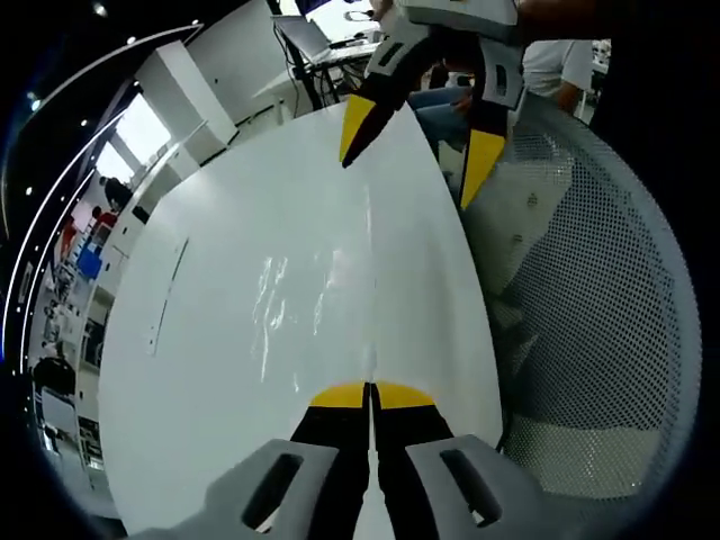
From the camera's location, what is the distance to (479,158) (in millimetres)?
118

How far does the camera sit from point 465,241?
26.2cm

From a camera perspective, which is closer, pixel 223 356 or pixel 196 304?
pixel 223 356

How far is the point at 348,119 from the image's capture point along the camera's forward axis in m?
0.142

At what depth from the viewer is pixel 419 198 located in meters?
0.314

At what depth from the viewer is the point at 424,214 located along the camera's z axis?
0.298 metres

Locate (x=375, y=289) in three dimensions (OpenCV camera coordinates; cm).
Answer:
(0.9, 2.1, 26.5)

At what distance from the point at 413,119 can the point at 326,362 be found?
492mm

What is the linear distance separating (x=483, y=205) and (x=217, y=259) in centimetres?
44.2

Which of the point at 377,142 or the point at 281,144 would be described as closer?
the point at 377,142

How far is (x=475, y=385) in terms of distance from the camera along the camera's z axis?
7.29 inches

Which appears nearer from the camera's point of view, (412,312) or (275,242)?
(412,312)

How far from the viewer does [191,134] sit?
7.805ft

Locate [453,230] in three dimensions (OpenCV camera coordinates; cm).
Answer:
(10.5, -4.9, 27.4)

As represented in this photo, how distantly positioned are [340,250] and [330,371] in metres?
0.152

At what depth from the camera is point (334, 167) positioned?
1.354ft

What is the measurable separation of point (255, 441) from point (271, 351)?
0.391ft

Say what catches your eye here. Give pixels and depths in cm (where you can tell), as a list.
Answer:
- white table (225, 203): 48.7 cm
- clear zip bag (295, 300)
